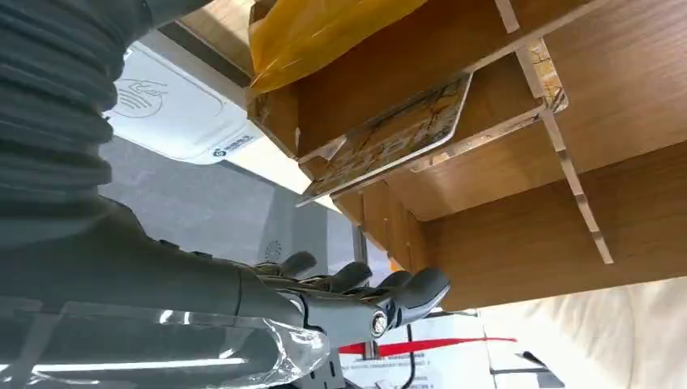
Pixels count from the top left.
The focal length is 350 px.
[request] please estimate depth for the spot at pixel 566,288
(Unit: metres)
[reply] About 0.182 metres
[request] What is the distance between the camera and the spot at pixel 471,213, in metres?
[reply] About 0.240 metres
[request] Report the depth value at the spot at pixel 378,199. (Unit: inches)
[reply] About 8.5 inches
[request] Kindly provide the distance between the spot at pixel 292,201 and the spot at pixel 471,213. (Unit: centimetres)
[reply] About 119.6 centimetres
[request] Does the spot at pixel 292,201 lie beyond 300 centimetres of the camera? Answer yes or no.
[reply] No
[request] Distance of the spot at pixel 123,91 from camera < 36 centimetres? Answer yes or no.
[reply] Yes
